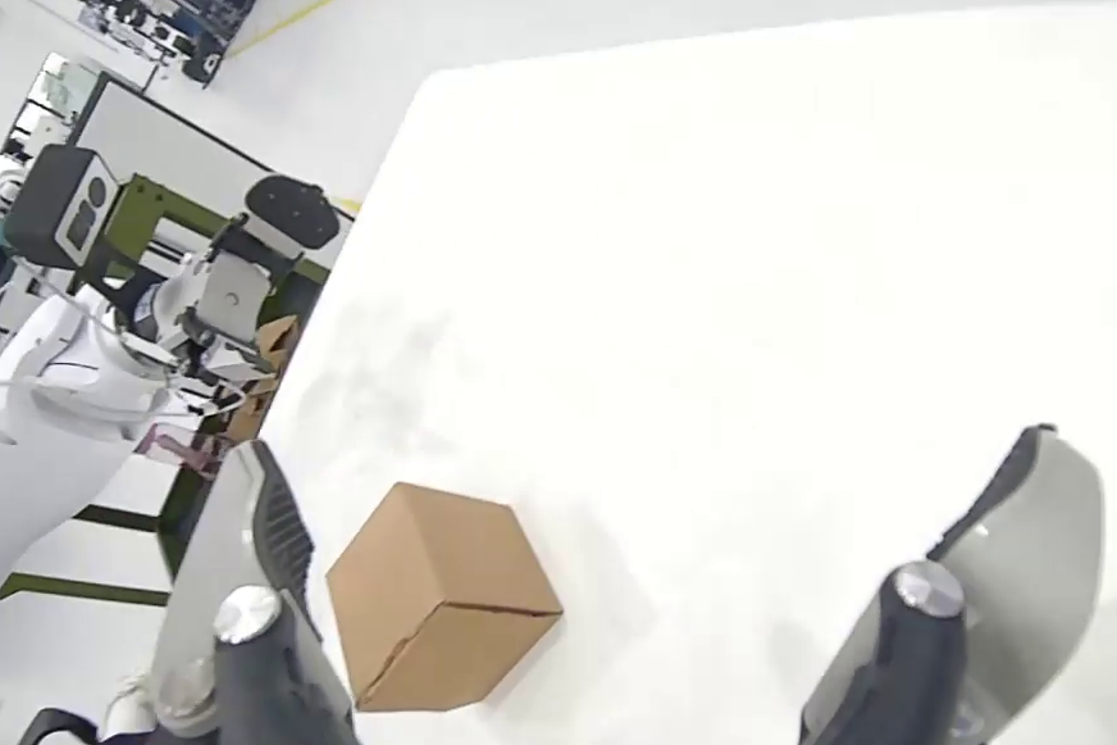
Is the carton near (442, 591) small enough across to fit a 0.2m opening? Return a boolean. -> true
